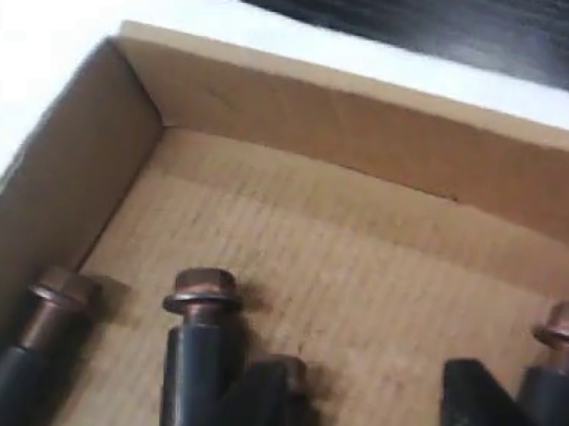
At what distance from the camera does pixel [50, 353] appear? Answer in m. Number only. 0.211
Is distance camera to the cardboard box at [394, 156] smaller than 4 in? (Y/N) N
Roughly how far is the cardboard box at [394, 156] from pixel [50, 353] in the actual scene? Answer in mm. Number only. 109
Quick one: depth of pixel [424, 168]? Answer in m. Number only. 0.200
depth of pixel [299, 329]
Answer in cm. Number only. 20.2
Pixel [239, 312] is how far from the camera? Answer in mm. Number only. 208
